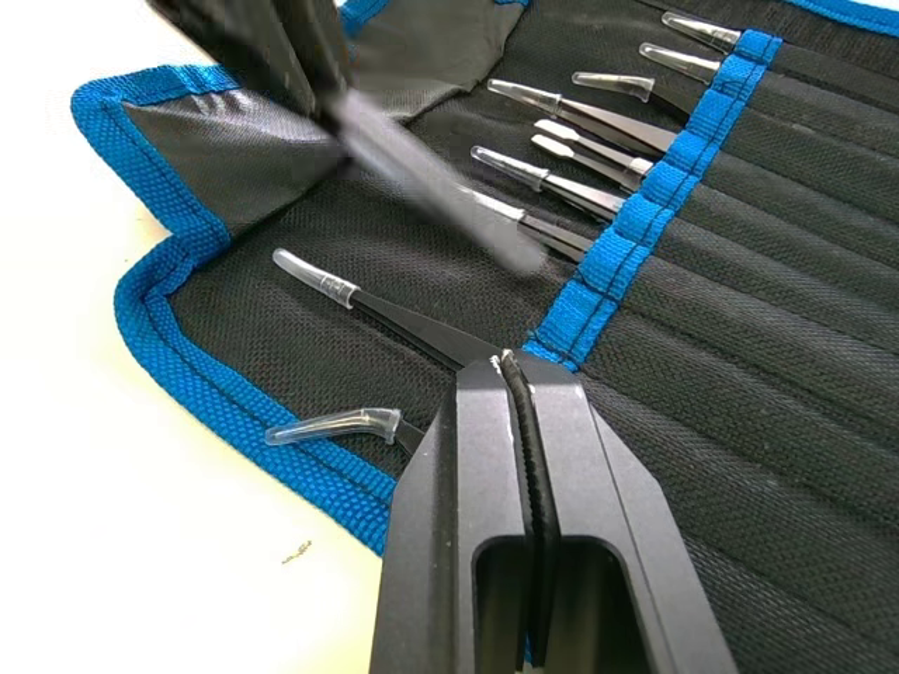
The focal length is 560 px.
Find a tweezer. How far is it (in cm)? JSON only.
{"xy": [644, 139], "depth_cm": 16.6}
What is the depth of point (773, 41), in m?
0.193
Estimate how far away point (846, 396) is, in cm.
11.0
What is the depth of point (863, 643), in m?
0.089
